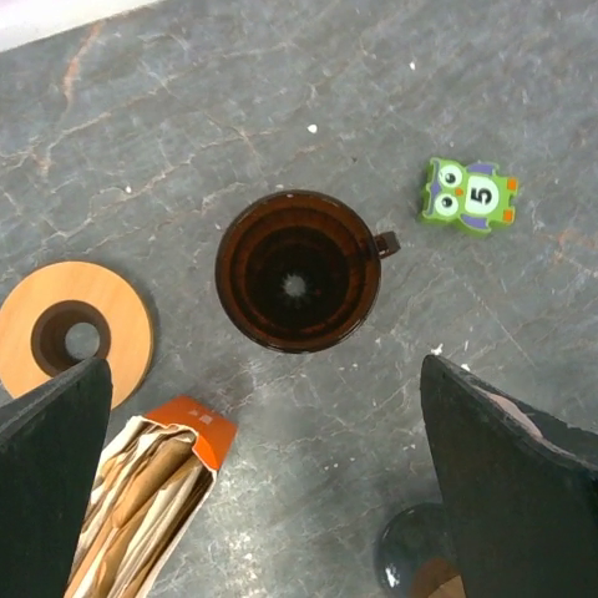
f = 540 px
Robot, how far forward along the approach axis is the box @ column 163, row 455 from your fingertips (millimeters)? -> About 44 millimeters, forward only.
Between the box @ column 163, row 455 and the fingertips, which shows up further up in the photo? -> In the photo, the fingertips appear further up.
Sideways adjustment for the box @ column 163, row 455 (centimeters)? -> I'd say 5.7 centimeters left.
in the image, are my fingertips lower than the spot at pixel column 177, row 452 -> No.
